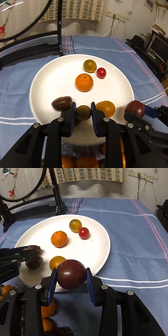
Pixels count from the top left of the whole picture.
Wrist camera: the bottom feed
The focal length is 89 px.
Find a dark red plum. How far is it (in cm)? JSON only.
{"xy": [71, 274], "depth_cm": 9.6}
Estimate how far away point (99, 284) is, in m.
0.080
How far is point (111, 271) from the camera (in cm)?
16.8
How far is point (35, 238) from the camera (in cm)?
27.5
